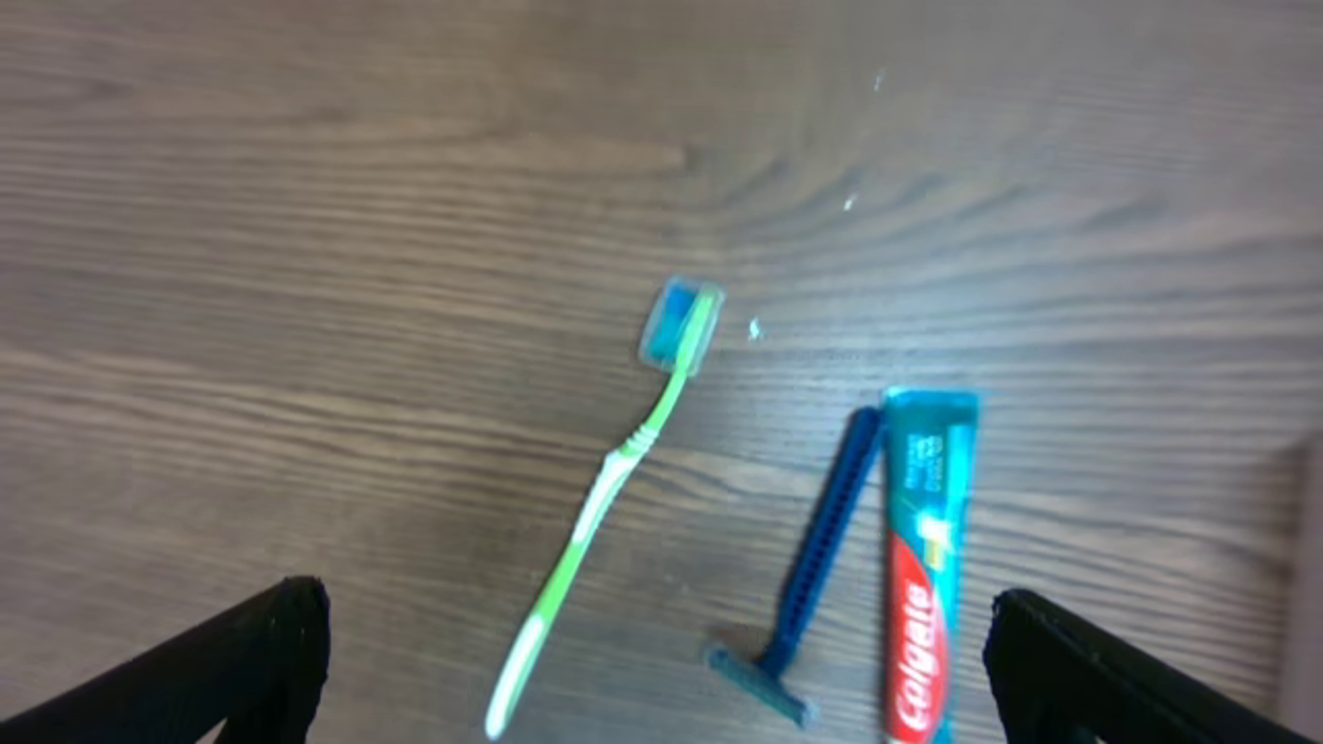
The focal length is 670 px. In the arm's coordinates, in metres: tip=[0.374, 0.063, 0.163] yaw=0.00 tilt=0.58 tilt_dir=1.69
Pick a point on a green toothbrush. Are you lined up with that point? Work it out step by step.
Green toothbrush: pixel (677, 331)
Going straight down, the gripper lands at: (694, 513)
Offset right in the image ~ -0.007 m
Offset up in the image ~ 0.070 m
Image right, in the arm's axes = (cos(yaw), sin(yaw)) = (cos(0.00), sin(0.00)) = (1.000, 0.000)
Image up, in the arm's axes = (-sin(yaw), cos(yaw)) = (0.000, 1.000)
Move = offset right * image right + offset up * image up = -0.007 * (1.000, 0.000) + 0.070 * (0.000, 1.000) = (-0.007, 0.070) m
Target = tip + move = (0.374, 0.063) + (-0.007, 0.070) = (0.367, 0.133) m
Length of the move = sqrt((-0.007)**2 + 0.070**2) = 0.070 m
Lined up (within 0.02 m)? 0.070 >= 0.02, so no
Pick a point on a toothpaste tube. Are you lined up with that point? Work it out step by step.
Toothpaste tube: pixel (931, 414)
Going straight down, the gripper lands at: (694, 513)
Offset right in the image ~ 0.088 m
Offset up in the image ~ 0.038 m
Image right, in the arm's axes = (cos(yaw), sin(yaw)) = (cos(0.00), sin(0.00)) = (1.000, 0.000)
Image up, in the arm's axes = (-sin(yaw), cos(yaw)) = (0.000, 1.000)
Move = offset right * image right + offset up * image up = 0.088 * (1.000, 0.000) + 0.038 * (0.000, 1.000) = (0.088, 0.038) m
Target = tip + move = (0.374, 0.063) + (0.088, 0.038) = (0.462, 0.101) m
Length of the move = sqrt(0.088**2 + 0.038**2) = 0.096 m
Lined up (within 0.02 m)? 0.096 >= 0.02, so no
